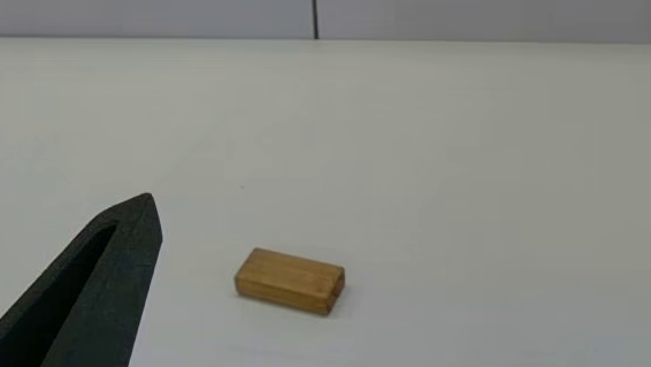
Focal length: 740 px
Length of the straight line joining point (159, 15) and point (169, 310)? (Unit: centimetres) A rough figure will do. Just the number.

37

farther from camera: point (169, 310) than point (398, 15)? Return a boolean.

false

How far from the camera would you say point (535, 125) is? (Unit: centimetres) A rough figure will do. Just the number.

56

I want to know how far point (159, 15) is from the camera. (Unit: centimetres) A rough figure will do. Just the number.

70

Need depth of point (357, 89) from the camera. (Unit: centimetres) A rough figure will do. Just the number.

62

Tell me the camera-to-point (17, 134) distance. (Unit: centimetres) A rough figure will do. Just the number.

58

